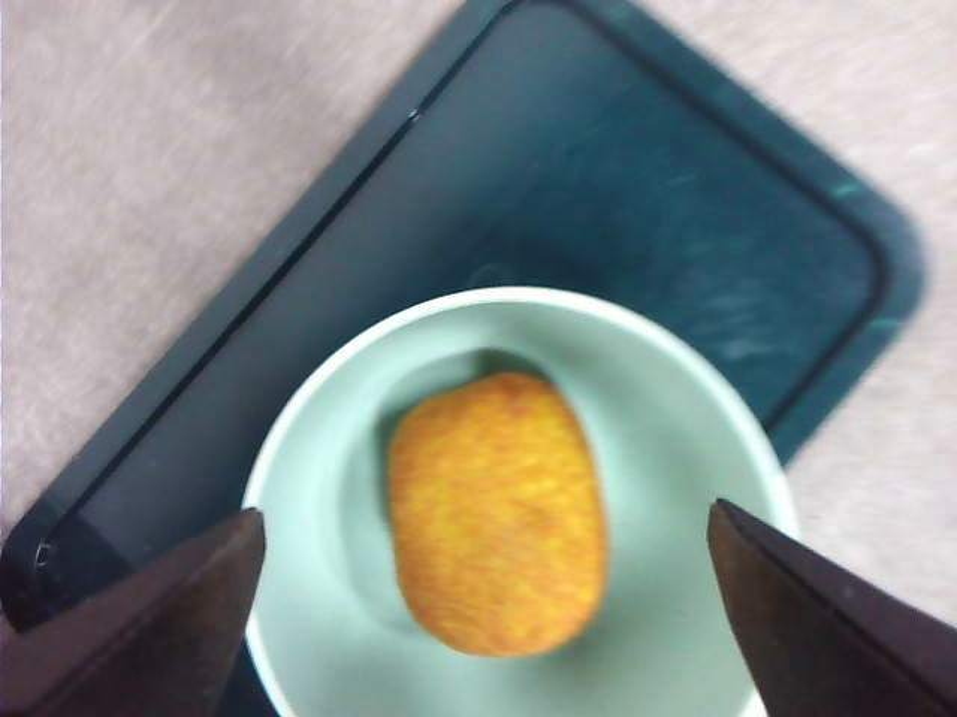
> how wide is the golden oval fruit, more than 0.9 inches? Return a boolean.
True
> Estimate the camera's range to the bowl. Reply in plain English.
Approximately 6.8 inches.
